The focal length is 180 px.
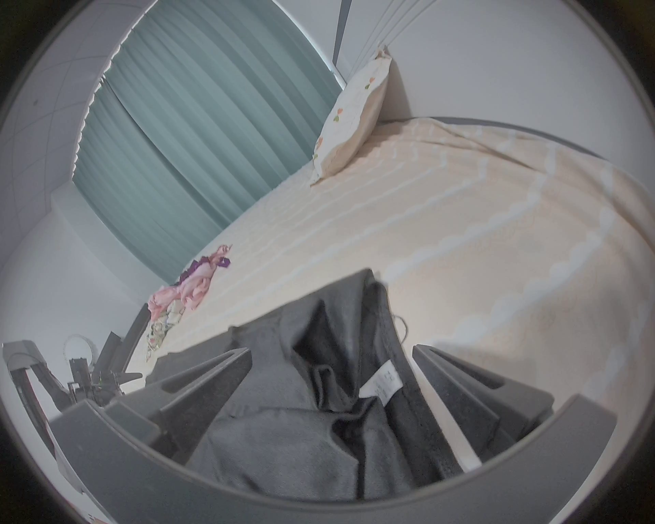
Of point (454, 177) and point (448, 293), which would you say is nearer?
point (448, 293)

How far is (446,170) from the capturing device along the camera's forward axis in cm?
21.3

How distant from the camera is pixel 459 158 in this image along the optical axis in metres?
0.20

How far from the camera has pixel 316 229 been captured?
30.2 cm

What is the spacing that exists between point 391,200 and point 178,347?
579 millimetres

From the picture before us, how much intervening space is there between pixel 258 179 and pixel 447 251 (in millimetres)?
1607

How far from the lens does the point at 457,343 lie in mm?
90

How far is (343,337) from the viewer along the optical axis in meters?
0.13

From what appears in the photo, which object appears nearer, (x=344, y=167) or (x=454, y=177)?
(x=454, y=177)

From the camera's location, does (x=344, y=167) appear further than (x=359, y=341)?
Yes

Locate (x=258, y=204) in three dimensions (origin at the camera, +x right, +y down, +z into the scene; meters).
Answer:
(-0.435, -0.367, 1.049)

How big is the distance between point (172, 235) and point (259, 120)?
5.078ft

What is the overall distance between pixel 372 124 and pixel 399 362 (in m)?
0.61

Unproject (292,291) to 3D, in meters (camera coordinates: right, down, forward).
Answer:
(-0.045, 0.037, 0.225)

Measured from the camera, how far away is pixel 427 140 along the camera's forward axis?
0.30m

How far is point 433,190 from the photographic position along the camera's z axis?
20.3 cm

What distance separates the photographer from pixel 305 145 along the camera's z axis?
4.142 feet

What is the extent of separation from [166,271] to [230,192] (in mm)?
1617

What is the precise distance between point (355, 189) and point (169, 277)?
2.86 meters

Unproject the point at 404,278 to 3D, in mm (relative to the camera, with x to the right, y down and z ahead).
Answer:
(68, 14, 147)

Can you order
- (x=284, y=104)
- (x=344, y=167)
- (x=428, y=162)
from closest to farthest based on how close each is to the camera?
(x=428, y=162)
(x=344, y=167)
(x=284, y=104)

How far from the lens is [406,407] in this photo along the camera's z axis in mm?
81

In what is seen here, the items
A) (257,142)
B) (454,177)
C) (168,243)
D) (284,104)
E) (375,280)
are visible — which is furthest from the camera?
(168,243)
